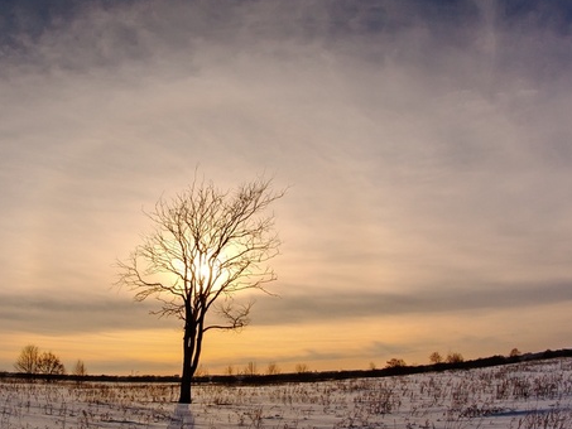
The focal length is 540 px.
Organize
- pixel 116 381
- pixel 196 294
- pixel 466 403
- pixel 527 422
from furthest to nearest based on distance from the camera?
pixel 116 381, pixel 196 294, pixel 466 403, pixel 527 422

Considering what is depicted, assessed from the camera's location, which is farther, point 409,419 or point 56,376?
point 56,376

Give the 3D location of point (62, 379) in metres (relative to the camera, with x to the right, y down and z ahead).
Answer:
(-19.41, 14.41, 43.63)

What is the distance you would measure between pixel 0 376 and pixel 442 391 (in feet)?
107

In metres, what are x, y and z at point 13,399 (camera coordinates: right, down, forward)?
(-8.19, 5.59, 14.83)

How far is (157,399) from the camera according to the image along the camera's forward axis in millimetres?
22042

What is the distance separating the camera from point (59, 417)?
12513mm

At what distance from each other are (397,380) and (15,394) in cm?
2130

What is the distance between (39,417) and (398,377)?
84.5 feet

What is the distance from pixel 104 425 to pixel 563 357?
108 feet

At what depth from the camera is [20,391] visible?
18772 mm

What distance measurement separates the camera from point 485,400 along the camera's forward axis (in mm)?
18054

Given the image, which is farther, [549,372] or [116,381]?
[116,381]

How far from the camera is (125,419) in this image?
13.9 metres

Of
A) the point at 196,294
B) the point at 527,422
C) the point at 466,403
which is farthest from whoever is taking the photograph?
the point at 196,294

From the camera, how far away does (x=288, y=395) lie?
2338 centimetres

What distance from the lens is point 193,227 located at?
23500 millimetres

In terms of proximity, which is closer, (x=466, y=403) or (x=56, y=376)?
(x=466, y=403)

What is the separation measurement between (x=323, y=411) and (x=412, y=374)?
72.1 feet

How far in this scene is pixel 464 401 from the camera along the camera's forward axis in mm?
18068

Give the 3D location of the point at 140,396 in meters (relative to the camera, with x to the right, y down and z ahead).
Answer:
(-6.52, 8.22, 22.97)

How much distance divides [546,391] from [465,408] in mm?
3902

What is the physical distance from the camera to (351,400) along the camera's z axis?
20.4 metres
